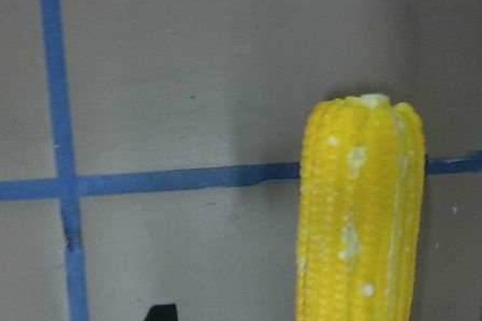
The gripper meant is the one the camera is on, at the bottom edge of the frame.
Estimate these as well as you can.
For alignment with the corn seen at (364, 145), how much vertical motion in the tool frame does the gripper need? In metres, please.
Estimate: 0.050 m up.

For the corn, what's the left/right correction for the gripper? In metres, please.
Should be 0.017 m to the right.

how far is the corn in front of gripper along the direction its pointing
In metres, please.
0.035 m forward.

